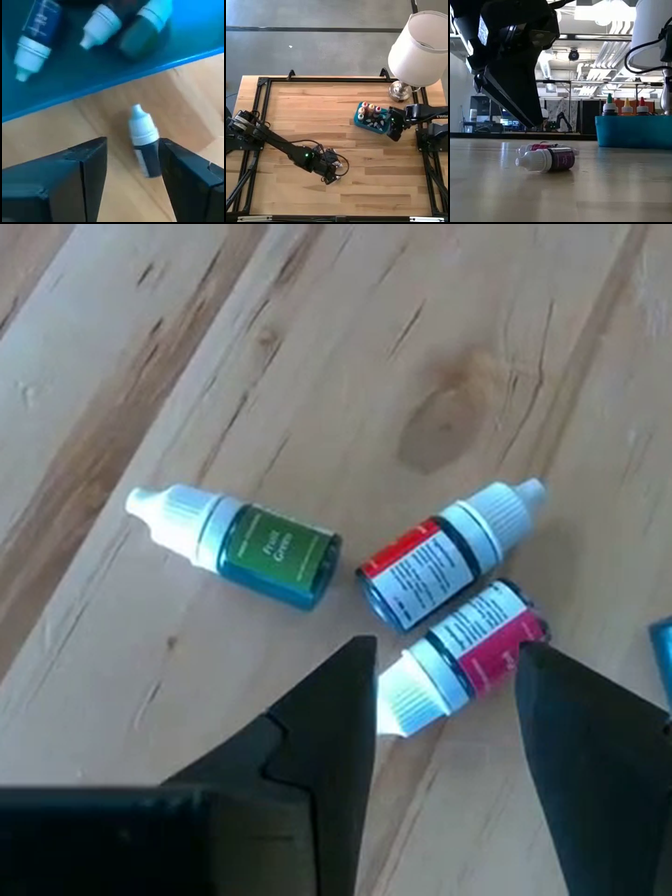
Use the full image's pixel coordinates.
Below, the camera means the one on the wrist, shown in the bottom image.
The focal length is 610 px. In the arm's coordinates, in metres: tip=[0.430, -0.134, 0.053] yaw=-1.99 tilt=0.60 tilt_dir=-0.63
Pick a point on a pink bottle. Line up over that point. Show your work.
Pink bottle: at (454, 651)
Where the gripper would land: (436, 676)
Offset right in the picture ≈ 0.003 m
Offset up in the picture ≈ 0.005 m
Picture right, in the arm's axes = (cos(yaw), sin(yaw)) = (cos(-1.99), sin(-1.99)) = (-0.407, -0.913)
Picture up, in the arm's axes = (-sin(yaw), cos(yaw)) = (0.913, -0.407)
Move = offset right × picture right + offset up × picture up = 0.003 × (-0.407, -0.913) + 0.005 × (0.913, -0.407) = (0.003, -0.005) m
Goal = tip + move = (0.430, -0.134) + (0.003, -0.005) = (0.433, -0.139) m
Distance to move = √(0.003² + (-0.005)²) = 0.006 m
Lined up before moving (within 0.02 m)? 0.006 < 0.02, so yes
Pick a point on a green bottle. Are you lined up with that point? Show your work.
Green bottle: at (241, 546)
Where the gripper would land: (436, 676)
Offset right in the picture ≈ -0.043 m
Offset up in the picture ≈ 0.028 m
Picture right, in the arm's axes = (cos(yaw), sin(yaw)) = (cos(-1.99), sin(-1.99)) = (-0.407, -0.913)
Picture up, in the arm's axes = (-sin(yaw), cos(yaw)) = (0.913, -0.407)
Move = offset right × picture right + offset up × picture up = -0.043 × (-0.407, -0.913) + 0.028 × (0.913, -0.407) = (0.043, 0.028) m
Goal = tip + move = (0.430, -0.134) + (0.043, 0.028) = (0.473, -0.106) m
Distance to move = √(0.043² + 0.028²) = 0.051 m
Lined up (within 0.02 m)? 0.051 ≥ 0.02, so no
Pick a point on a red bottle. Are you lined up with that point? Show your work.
Red bottle: at (444, 558)
Where the gripper would land: (436, 676)
Offset right in the picture ≈ 0.003 m
Offset up in the picture ≈ 0.026 m
Picture right, in the arm's axes = (cos(yaw), sin(yaw)) = (cos(-1.99), sin(-1.99)) = (-0.407, -0.913)
Picture up, in the arm's axes = (-sin(yaw), cos(yaw)) = (0.913, -0.407)
Move = offset right × picture right + offset up × picture up = 0.003 × (-0.407, -0.913) + 0.026 × (0.913, -0.407) = (0.023, -0.013) m
Goal = tip + move = (0.430, -0.134) + (0.023, -0.013) = (0.453, -0.147) m
Distance to move = √(0.023² + (-0.013)²) = 0.026 m
Lined up (within 0.02 m)? 0.026 ≥ 0.02, so no
